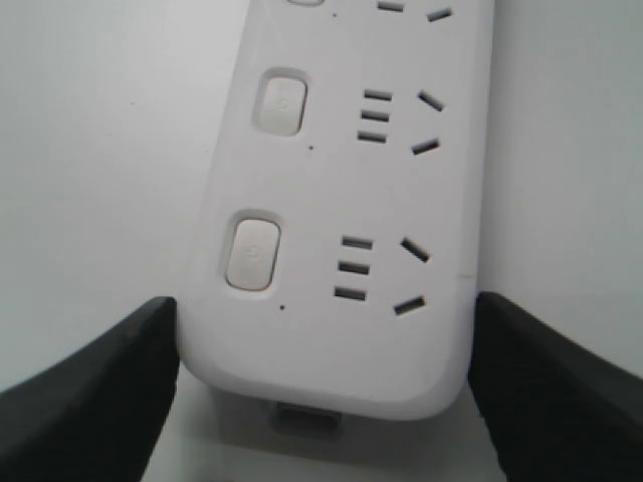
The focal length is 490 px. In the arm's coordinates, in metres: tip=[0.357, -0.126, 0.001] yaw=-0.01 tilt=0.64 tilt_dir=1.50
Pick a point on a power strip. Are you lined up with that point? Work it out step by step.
Power strip: at (333, 251)
Going straight down, the gripper lands at: (321, 352)
Error right in the picture ≈ 0.002 m
Error up in the picture ≈ 0.022 m
Picture right, in the arm's axes = (cos(yaw), sin(yaw)) = (cos(-0.01), sin(-0.01)) = (1.000, -0.010)
Picture up, in the arm's axes = (-sin(yaw), cos(yaw)) = (0.010, 1.000)
Move = error right · picture right + error up · picture up = 0.002 · (1.000, -0.010) + 0.022 · (0.010, 1.000) = (0.002, 0.022) m
Goal = tip + move = (0.357, -0.126) + (0.002, 0.022) = (0.359, -0.104) m
Length of the move = √(0.002² + 0.022²) = 0.022 m
Lined up (within 0.02 m)? 0.022 ≥ 0.02, so no
